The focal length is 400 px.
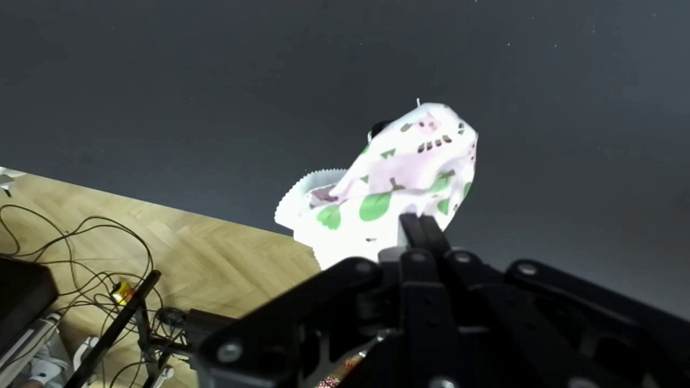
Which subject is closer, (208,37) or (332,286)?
(332,286)

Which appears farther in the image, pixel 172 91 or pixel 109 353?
pixel 109 353

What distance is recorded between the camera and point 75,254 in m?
1.988

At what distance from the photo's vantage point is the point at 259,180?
56.2cm

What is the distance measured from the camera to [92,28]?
1.528ft

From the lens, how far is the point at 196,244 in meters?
1.808

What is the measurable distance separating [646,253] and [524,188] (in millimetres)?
203

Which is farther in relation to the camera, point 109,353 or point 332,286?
point 109,353

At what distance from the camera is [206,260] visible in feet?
6.104

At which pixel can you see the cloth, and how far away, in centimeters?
(393,178), 17.9 centimeters

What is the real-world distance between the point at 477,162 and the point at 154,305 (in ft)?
6.869

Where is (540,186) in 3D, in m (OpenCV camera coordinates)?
(0.246, -0.012, 0.502)

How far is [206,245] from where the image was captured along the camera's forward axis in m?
1.802

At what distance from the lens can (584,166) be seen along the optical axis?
1.567 ft

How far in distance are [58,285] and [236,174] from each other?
2214 millimetres

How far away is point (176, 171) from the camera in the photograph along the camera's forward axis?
57.4 cm

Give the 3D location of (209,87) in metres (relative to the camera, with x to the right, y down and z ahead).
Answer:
(-0.169, -0.134, 0.488)

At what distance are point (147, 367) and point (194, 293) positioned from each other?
579 millimetres
